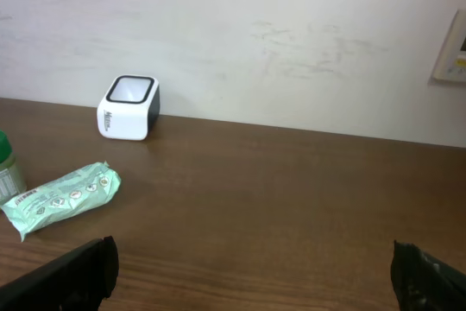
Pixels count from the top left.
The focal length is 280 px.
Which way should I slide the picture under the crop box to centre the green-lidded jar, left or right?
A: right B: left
A

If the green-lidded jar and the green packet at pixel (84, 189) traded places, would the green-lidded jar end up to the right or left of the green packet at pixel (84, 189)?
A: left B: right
B

